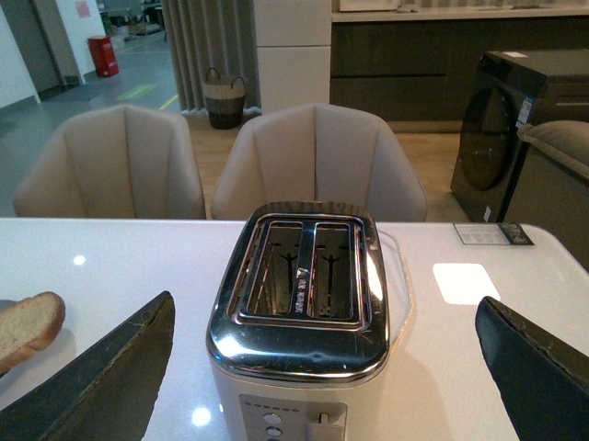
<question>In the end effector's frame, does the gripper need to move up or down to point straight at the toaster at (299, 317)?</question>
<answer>Down.</answer>
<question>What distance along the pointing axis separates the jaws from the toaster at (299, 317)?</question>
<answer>0.148 m.</answer>
